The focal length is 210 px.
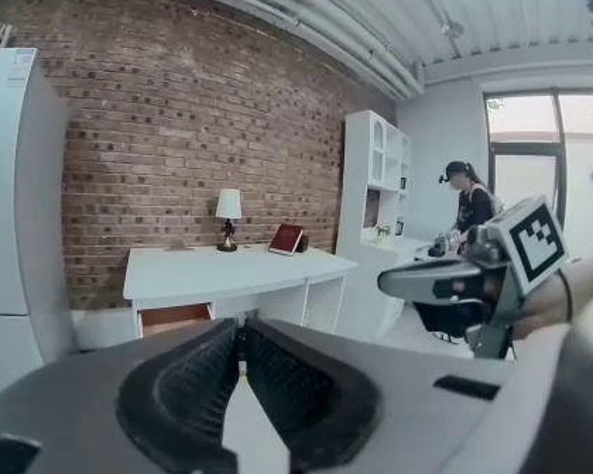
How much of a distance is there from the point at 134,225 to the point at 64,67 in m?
1.02

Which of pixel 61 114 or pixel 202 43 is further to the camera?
pixel 202 43

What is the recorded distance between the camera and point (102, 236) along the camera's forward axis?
2.768ft

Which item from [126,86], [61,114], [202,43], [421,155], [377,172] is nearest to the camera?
[61,114]

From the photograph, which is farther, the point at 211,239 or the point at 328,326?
the point at 328,326

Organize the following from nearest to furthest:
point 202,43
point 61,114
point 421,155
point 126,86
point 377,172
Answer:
point 61,114, point 126,86, point 202,43, point 377,172, point 421,155

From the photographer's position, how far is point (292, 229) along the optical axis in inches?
54.18

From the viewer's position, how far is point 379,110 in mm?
2352

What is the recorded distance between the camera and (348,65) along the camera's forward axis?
6.174 feet

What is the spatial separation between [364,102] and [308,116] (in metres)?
0.98

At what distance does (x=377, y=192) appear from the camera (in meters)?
2.38

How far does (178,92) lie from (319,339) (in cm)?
140.5

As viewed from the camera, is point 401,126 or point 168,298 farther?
point 401,126

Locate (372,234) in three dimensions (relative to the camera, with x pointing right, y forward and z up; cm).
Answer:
(68.9, 198.6, 1.2)

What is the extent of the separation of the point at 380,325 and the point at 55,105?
244.3 cm

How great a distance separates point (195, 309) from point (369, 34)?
7.612ft

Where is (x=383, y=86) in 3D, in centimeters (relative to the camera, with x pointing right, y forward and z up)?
(117.4, 228.7, 178.7)

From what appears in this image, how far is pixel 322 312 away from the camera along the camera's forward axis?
4.750 ft

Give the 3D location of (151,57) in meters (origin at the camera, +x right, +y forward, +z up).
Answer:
(-0.775, 0.774, 1.050)

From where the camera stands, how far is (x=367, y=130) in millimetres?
1722

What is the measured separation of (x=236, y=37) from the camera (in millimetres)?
1080

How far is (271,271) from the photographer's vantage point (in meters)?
1.04

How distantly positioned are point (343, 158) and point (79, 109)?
210.5 cm
